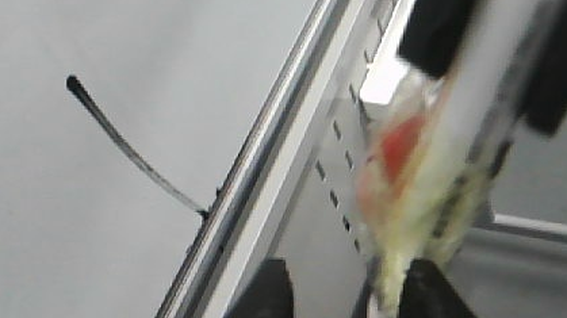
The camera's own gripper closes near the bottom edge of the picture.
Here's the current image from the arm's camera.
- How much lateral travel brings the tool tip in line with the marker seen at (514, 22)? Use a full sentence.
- In the left-right direction, the marker seen at (514, 22) is displaced from the claw by 0.026 m right.
